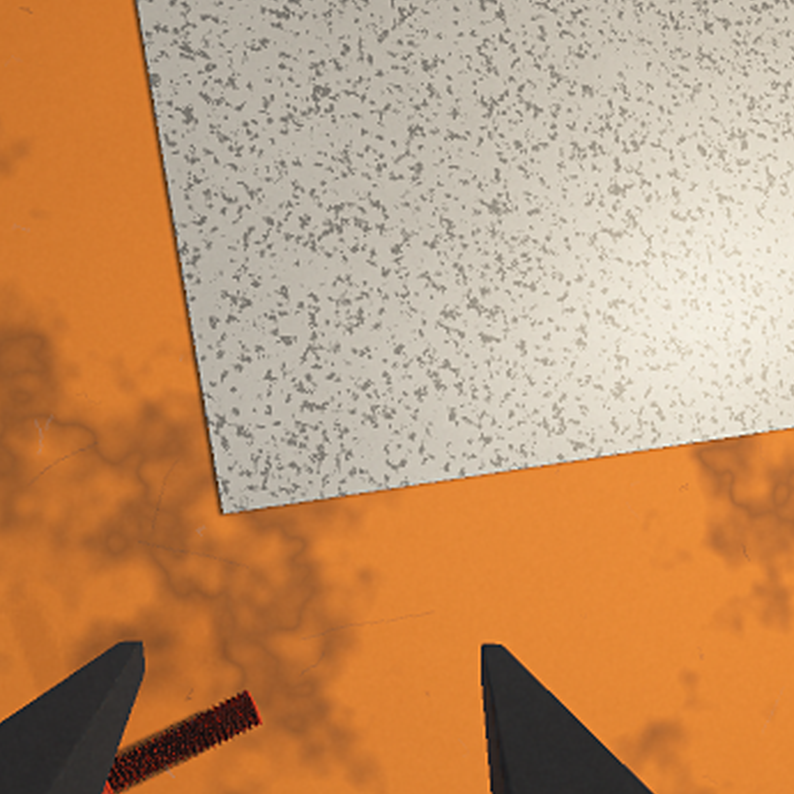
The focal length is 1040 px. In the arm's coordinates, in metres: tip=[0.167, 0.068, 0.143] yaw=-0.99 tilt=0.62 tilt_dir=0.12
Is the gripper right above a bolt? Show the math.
Bolt: at (171, 749)
Going straight down, the gripper lands at: (196, 648)
Gap right in the picture ≈ -0.005 m
Gap up in the picture ≈ -0.019 m
Picture right, in the arm's axes = (cos(yaw), sin(yaw)) = (cos(-0.99), sin(-0.99)) = (0.549, -0.836)
Picture up, in the arm's axes = (-sin(yaw), cos(yaw)) = (0.836, 0.549)
Move = gap right × picture right + gap up × picture up = -0.005 × (0.549, -0.836) + (-0.019) × (0.836, 0.549) = (-0.019, -0.006) m
Goal = tip + move = (0.167, 0.068) + (-0.019, -0.006) = (0.148, 0.062) m
Distance to move = √((-0.019)² + (-0.006)²) = 0.01992 m
Lined up (within 0.02 m)? 0.01992 < 0.02, so yes
